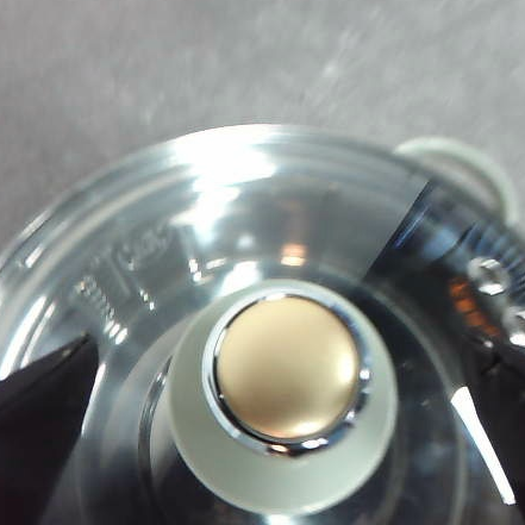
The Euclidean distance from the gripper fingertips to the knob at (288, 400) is 2 centimetres.
